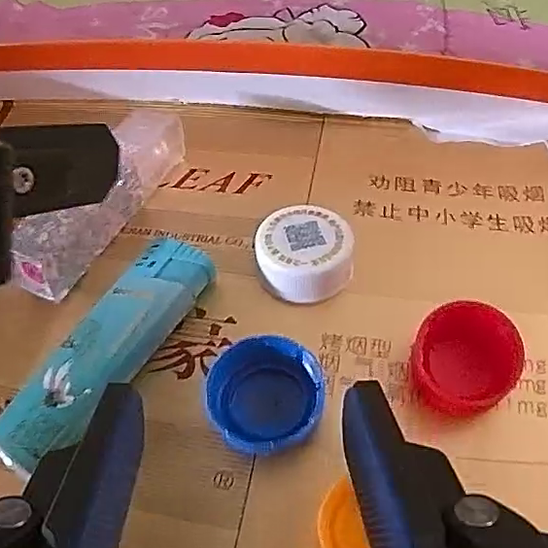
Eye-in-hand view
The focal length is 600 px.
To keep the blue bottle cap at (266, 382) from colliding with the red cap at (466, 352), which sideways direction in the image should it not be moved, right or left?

right

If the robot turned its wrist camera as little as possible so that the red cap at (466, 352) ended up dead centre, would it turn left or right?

right

